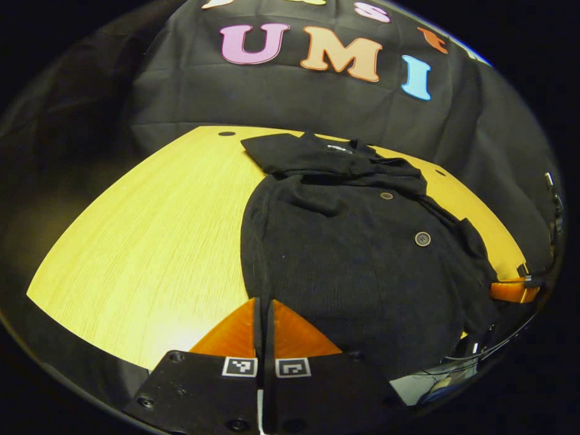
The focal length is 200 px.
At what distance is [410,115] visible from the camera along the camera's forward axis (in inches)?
26.99

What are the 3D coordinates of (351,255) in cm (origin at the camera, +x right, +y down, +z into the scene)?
(6.2, 4.3, 19.0)

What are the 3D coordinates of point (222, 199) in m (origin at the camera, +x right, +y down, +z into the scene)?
(-0.088, -0.028, 0.248)

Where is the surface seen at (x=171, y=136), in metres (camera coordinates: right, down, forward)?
(-0.564, -0.456, 0.757)

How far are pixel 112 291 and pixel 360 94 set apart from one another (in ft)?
3.269

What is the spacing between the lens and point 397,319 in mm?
131

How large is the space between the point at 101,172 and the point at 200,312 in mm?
827

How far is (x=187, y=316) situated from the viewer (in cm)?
11.6

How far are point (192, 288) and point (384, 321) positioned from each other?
0.164m

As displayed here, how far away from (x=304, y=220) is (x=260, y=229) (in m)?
0.054

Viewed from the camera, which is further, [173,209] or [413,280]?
[173,209]

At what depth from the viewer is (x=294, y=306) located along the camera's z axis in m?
0.139

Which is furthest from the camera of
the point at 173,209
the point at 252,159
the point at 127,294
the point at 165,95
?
the point at 165,95

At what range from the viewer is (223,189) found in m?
0.267

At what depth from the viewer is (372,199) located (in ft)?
0.938

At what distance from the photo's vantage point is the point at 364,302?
146 mm

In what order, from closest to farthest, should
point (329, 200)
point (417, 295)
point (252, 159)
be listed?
point (417, 295) < point (329, 200) < point (252, 159)

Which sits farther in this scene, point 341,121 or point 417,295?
point 341,121

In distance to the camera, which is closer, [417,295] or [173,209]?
[417,295]

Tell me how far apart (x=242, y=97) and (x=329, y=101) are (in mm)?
372

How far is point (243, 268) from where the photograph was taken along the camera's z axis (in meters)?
0.160

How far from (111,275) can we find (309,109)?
0.886 meters

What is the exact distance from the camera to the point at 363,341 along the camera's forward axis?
114 mm
